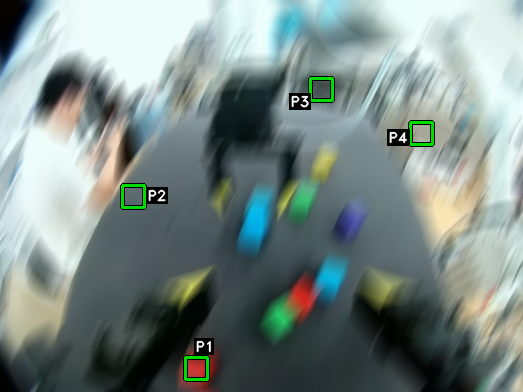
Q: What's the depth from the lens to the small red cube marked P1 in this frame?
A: Approx. 0.15 metres.
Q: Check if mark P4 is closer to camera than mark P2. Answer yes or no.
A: No.
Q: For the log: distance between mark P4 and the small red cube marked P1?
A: Approx. 2.16 metres.
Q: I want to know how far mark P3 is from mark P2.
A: Approx. 2.63 metres.
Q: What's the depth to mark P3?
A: Approx. 2.31 metres.
